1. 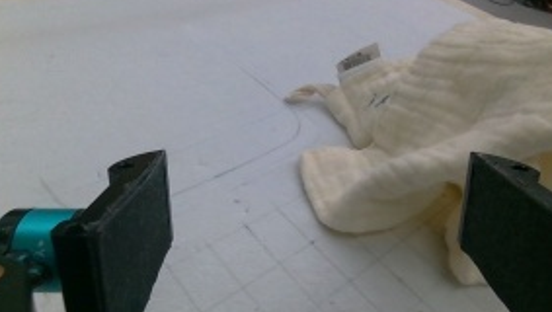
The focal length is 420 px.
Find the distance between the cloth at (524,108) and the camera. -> 173 mm
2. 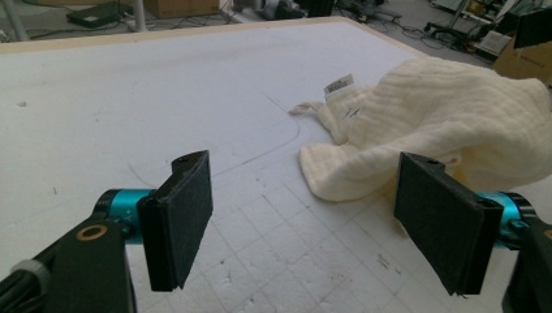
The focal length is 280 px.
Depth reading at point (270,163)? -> 217 mm
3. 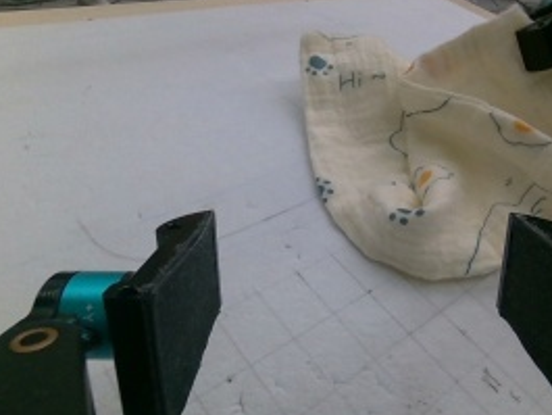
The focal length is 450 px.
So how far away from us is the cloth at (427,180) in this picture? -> 214 mm
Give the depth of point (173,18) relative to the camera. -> 365 mm
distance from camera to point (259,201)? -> 219 mm
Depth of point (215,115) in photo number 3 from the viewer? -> 270 mm
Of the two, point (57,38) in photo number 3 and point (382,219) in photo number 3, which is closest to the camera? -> Point (382,219) in photo number 3
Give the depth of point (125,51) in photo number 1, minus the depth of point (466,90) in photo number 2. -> 109 mm
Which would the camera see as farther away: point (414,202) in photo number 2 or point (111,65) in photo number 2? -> Point (111,65) in photo number 2
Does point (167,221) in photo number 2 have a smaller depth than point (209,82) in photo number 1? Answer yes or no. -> Yes
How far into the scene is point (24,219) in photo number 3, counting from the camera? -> 194 mm
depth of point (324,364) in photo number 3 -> 159 mm
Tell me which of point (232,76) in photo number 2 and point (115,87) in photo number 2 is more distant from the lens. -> Point (232,76) in photo number 2
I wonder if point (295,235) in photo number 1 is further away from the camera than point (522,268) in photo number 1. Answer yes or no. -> Yes
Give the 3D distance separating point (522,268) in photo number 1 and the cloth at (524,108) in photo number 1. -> 116 mm
